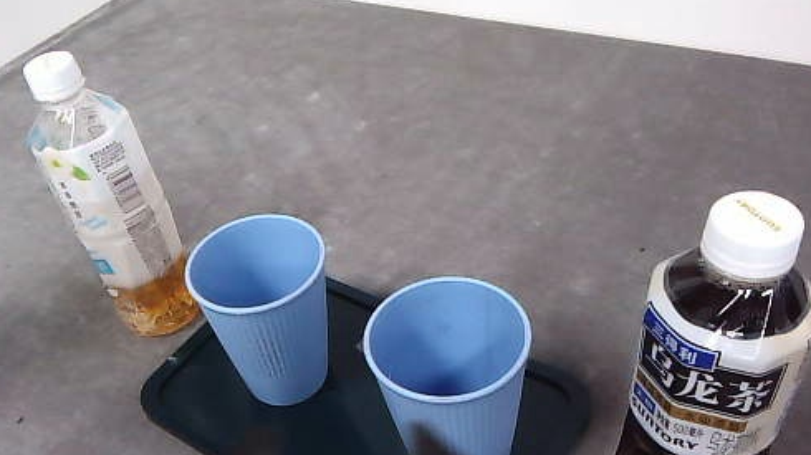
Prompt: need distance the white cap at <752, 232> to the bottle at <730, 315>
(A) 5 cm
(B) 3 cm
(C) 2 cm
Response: B

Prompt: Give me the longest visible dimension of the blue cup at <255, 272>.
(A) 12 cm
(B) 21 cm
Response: A

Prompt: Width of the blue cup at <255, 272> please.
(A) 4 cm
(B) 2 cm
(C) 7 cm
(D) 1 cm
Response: C

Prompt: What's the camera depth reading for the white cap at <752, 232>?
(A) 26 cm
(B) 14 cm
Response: A

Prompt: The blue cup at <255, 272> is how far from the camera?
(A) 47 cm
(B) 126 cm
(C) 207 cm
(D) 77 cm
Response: A

